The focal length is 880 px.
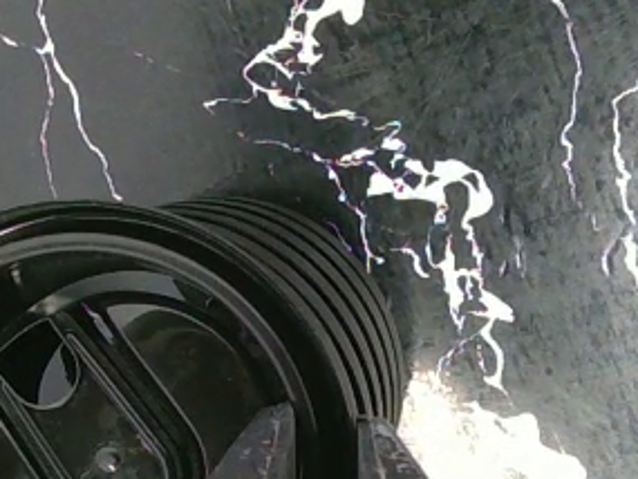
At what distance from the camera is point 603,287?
217 millimetres

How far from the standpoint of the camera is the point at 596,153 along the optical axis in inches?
8.41

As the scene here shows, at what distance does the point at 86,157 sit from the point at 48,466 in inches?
4.02

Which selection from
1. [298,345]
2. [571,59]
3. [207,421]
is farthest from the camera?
[571,59]

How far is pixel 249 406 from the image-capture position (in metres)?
0.16

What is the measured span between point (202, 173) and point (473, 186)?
0.232 ft

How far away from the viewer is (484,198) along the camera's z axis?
220 millimetres

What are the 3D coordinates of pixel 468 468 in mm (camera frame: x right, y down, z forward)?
(41, 62, 231)

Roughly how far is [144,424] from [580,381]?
0.12 m

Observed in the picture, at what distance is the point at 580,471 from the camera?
0.23 metres

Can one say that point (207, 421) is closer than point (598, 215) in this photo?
Yes

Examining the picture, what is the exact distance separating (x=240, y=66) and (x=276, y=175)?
2.9cm

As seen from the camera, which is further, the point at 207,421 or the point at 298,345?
the point at 207,421

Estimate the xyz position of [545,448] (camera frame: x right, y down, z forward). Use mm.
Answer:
(60, 55, 226)

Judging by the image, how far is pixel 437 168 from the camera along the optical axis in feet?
0.73

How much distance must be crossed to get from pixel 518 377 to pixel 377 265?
4.7 centimetres

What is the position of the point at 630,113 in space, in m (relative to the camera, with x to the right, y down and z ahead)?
(0.075, -0.030, 0.211)

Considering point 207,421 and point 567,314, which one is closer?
point 207,421

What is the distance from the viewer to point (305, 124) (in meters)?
0.23

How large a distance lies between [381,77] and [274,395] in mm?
102

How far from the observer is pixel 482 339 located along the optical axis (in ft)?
0.74

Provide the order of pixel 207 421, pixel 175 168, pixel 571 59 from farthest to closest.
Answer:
1. pixel 175 168
2. pixel 571 59
3. pixel 207 421

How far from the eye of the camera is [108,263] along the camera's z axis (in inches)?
5.95
